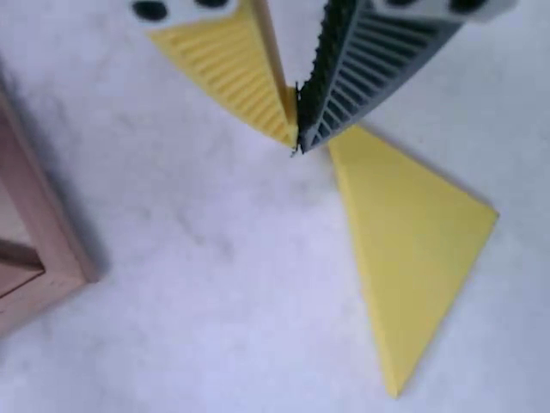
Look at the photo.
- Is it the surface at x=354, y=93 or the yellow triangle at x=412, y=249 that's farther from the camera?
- The yellow triangle at x=412, y=249 sits farther back.
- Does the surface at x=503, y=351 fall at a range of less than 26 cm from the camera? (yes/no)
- Yes
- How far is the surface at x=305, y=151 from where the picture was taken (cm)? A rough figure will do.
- It's about 13 cm away.
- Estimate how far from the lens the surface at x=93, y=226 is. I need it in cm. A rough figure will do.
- Its depth is about 14 cm.
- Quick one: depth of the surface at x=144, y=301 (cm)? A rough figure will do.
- 13 cm from the camera.
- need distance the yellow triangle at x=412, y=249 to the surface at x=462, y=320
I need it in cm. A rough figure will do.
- Somewhere around 3 cm.
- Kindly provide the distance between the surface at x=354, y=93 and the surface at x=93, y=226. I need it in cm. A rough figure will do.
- ~10 cm
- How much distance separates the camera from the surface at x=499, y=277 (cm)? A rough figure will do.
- Roughly 13 cm.
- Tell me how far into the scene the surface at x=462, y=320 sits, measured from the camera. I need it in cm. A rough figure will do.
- 13 cm or so.
